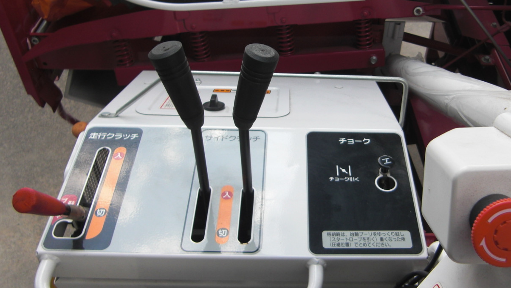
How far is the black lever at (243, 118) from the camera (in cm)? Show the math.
Opposite edges: (267, 45), (238, 240)
Real size: about 19.4 cm
Apparent size = sqrt((267 - 238)^2 + (240 - 45)^2) = 197 px
Focal length: about 550 px
Distance from the camera = focal length * real size / apparent size = 550 * 19.4 / 197 = 54.2 cm
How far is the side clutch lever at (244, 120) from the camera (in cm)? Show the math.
Opposite edges: (268, 45), (237, 239)
Real size: about 19.3 cm
Apparent size = sqrt((268 - 237)^2 + (239 - 45)^2) = 196 px
Distance from the camera = focal length * real size / apparent size = 550 * 19.3 / 196 = 54.2 cm
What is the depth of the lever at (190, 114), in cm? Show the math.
Opposite edges: (151, 50), (209, 199)
Real size: about 15.8 cm
Apparent size = sqrt((209 - 151)^2 + (199 - 50)^2) = 160 px
Distance from the camera = focal length * real size / apparent size = 550 * 15.8 / 160 = 54.3 cm
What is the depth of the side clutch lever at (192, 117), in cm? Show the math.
Opposite edges: (153, 48), (210, 192)
Real size: about 15.3 cm
Apparent size = sqrt((210 - 153)^2 + (192 - 48)^2) = 155 px
Distance from the camera = focal length * real size / apparent size = 550 * 15.3 / 155 = 54.3 cm
